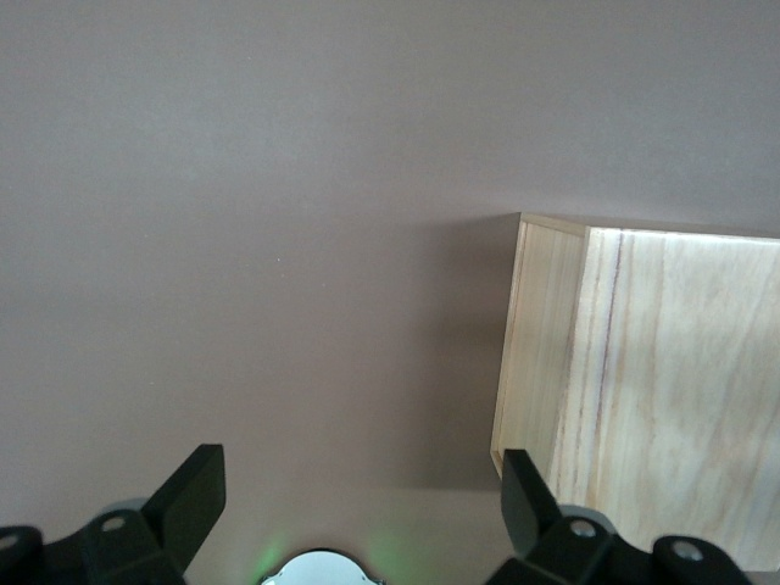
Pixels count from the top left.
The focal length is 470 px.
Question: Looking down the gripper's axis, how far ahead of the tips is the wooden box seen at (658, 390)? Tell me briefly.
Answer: Looks like 27.0 cm.

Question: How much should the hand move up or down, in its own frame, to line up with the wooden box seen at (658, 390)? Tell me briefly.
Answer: Shift 4.8 cm down.

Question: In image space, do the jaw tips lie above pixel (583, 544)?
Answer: Yes.

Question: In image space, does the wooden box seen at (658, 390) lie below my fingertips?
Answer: No.

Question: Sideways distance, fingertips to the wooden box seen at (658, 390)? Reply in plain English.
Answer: 25.7 cm right to line up with the wooden box seen at (658, 390).

